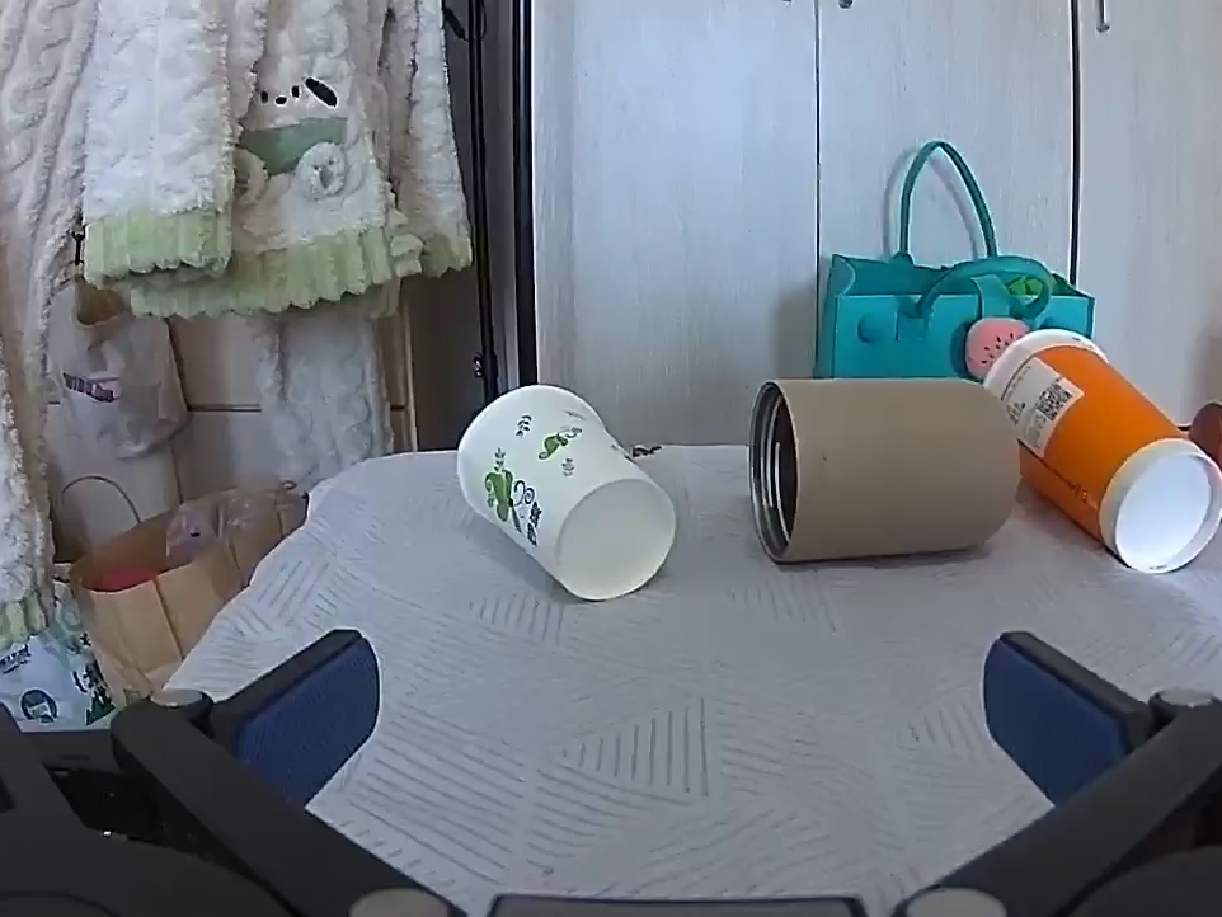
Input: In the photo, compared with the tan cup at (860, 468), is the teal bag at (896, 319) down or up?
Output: up
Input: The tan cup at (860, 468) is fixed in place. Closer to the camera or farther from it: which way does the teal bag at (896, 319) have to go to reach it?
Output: closer
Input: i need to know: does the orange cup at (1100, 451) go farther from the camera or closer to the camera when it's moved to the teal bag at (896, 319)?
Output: farther
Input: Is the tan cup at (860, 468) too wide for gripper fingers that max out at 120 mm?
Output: no
